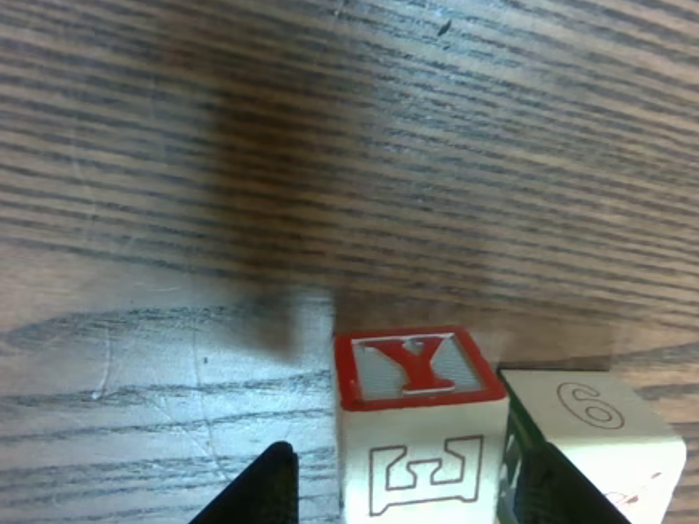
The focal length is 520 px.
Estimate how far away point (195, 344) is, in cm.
10.8
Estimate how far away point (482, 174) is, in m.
0.105
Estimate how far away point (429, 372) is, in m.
0.100
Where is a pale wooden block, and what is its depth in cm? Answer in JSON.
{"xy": [423, 393], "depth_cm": 9.5}
